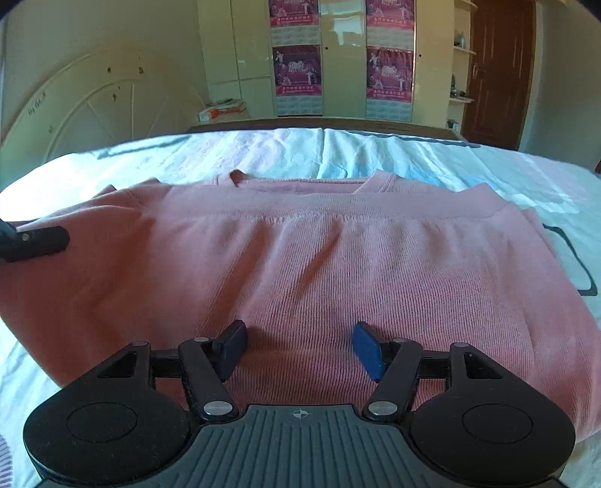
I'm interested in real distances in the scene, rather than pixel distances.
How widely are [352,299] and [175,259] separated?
13.0 cm

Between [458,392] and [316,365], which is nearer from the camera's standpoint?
[458,392]

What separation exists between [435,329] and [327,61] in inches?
91.95

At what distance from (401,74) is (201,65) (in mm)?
1665

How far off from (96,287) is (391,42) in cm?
243.5

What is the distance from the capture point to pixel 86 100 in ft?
2.779

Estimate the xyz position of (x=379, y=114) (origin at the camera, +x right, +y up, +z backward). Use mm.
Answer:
(664, 1224, -2071)

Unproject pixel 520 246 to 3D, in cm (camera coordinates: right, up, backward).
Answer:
(20.3, 1.3, -20.2)

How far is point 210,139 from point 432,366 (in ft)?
1.644

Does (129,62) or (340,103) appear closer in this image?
(129,62)

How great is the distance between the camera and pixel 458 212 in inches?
9.66

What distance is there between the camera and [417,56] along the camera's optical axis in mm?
1671

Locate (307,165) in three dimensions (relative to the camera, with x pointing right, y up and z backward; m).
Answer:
(0.008, 0.121, -0.344)

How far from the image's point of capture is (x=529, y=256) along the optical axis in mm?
193

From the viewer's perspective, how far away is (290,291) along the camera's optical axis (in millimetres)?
173

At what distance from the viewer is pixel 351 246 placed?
20.4cm

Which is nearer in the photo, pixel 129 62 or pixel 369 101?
pixel 129 62

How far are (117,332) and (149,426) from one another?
0.385 feet

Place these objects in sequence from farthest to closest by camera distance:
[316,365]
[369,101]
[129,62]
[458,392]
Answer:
[369,101] > [129,62] > [316,365] > [458,392]

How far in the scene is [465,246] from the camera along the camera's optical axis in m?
0.201

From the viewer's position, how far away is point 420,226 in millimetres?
223

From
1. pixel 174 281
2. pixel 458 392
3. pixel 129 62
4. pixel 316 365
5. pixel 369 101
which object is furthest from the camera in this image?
pixel 369 101

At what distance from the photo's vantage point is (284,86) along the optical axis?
2.004 metres
